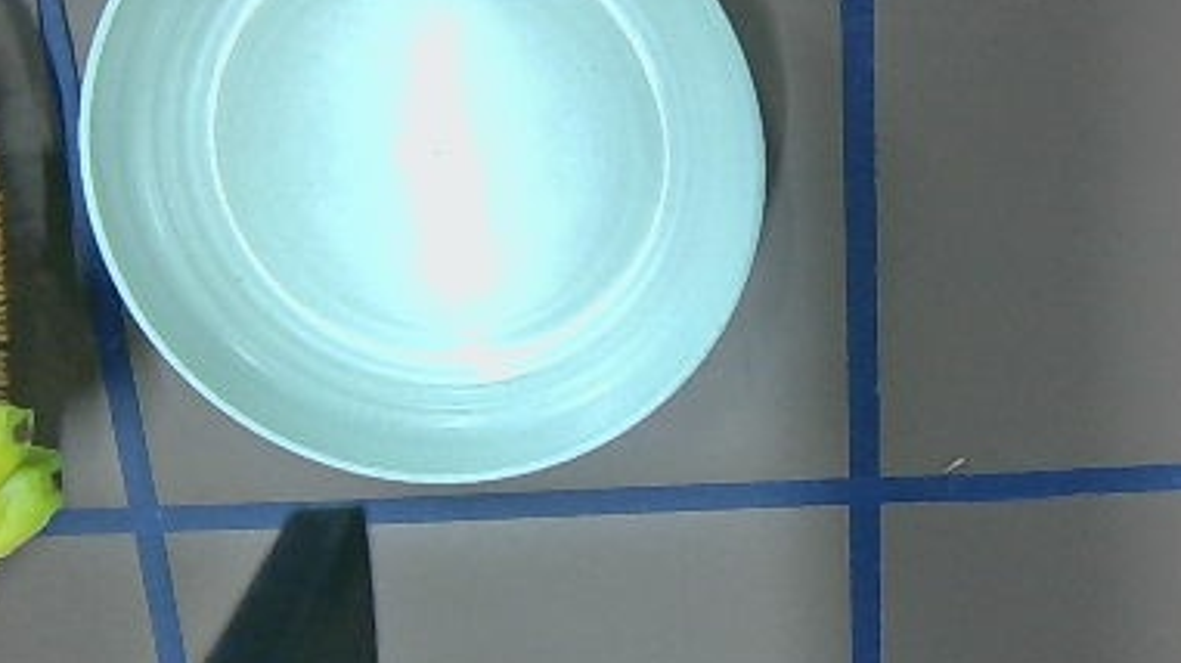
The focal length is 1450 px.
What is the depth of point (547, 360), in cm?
44.7
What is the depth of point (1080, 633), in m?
0.489
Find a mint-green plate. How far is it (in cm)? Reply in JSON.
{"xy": [423, 137], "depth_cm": 42.9}
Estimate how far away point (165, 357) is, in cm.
42.9
